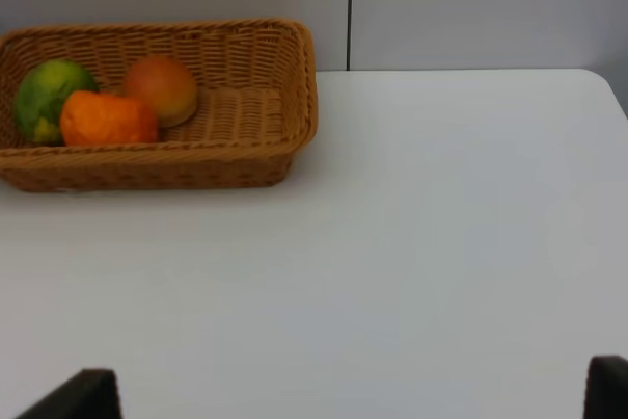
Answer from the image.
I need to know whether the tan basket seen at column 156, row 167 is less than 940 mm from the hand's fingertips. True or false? true
